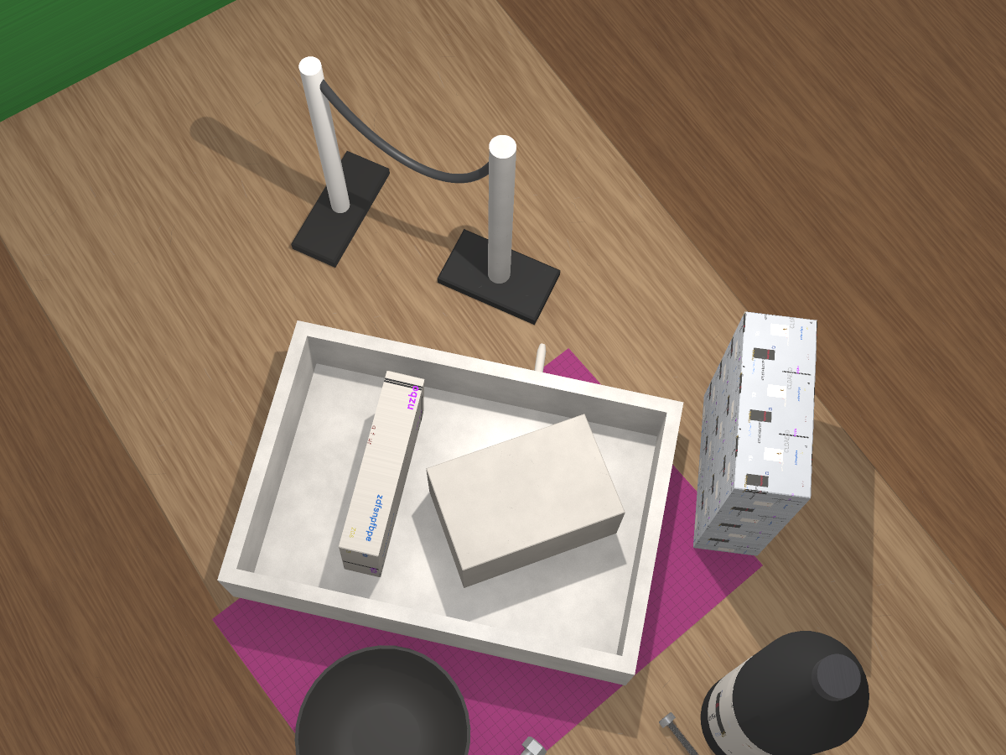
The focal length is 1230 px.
Query: From the camera's point of view, is the bolt at column 676, row 732 or the bottle at column 788, row 699 farther away? Use a full sentence.
Result: Comparing the bottle at column 788, row 699 with the bolt at column 676, row 732, the object at greater depth is the bolt.
Query: Tell me the distance between the bolt at column 676, row 732 and the bottle at column 788, row 699. I need it in inches. Use a full sentence.
Result: The distance separating the bolt at column 676, row 732 and the bottle at column 788, row 699 is roughly 10.2 inches.
Query: I'm trying to tell which is farther from the camera, the box at column 382, row 474 or the point at column 210, row 609. Use a full sentence.
Result: Comparing how far the box at column 382, row 474 and the point at column 210, row 609 are from the camera, the farther is the point at column 210, row 609.
Query: Distance between the point at column 845, row 747 and the box at column 382, row 474 please
I need it in inches. Use a full sentence.
Result: The point at column 845, row 747 and the box at column 382, row 474 are 19.4 inches apart.
Query: In the actual world, the point at column 102, row 236 is how far from the point at column 210, row 609 (inches)? Use a full sentence.
Result: Going straight from the point at column 102, row 236 to the point at column 210, row 609 covers 30.7 inches.
Query: What is the distance between the point at column 354, row 538 and the point at column 193, row 545, measured point to point (inches)? Use a full sentence.
Result: The real-world distance between the point at column 354, row 538 and the point at column 193, row 545 is approximately 7.6 inches.
Query: Say the depth of the point at column 102, row 236. I need it in inches. Use a full sentence.
Result: The distance between the lens and the point at column 102, row 236 is 51.4 inches.
